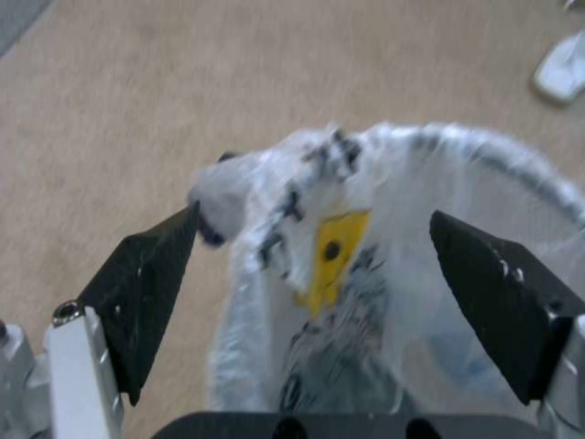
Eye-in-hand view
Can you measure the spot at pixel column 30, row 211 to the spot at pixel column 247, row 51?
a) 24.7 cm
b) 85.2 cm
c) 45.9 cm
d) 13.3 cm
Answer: c) 45.9 cm
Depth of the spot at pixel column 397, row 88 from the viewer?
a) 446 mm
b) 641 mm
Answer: b) 641 mm
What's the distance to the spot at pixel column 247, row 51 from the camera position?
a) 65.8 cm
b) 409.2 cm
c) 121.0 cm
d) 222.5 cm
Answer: a) 65.8 cm
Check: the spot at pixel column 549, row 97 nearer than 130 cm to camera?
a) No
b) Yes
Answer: b) Yes
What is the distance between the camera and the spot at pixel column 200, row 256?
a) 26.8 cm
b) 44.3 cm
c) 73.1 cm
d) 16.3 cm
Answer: b) 44.3 cm
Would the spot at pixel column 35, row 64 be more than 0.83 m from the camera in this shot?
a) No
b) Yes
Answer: a) No
